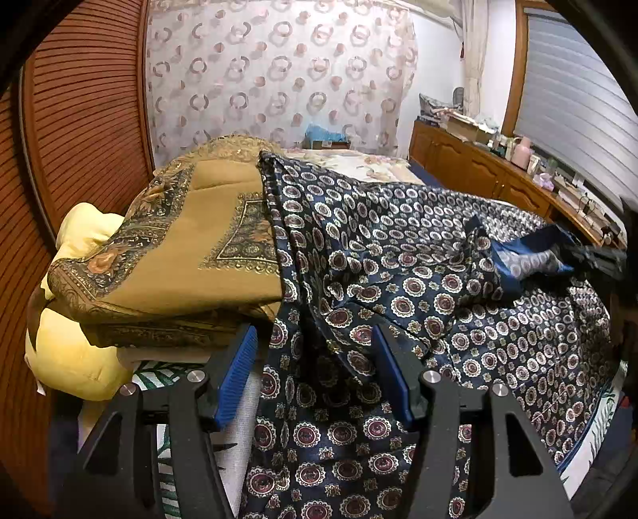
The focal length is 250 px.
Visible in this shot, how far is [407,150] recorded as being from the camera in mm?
2072

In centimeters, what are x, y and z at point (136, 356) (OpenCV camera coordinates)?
(-11.4, 5.7, 12.3)

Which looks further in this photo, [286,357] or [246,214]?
[246,214]

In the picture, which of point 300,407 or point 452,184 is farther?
point 452,184

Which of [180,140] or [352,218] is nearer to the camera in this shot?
[352,218]

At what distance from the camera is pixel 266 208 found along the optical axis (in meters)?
0.193

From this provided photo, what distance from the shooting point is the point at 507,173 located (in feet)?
3.612

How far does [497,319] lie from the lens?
17.5 cm

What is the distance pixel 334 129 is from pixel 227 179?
1.979 meters

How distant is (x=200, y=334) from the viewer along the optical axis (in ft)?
0.408

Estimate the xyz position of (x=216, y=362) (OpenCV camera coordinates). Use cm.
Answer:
(-3.6, 3.5, 8.2)

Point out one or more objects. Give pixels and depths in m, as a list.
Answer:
- folded tan quilt (188, 255): 0.146 m

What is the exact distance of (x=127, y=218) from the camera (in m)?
0.195

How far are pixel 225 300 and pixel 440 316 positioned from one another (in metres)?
0.142

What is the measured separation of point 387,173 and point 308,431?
1.273 m

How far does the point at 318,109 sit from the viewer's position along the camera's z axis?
5.621 ft

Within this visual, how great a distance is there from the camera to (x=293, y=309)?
0.120 m
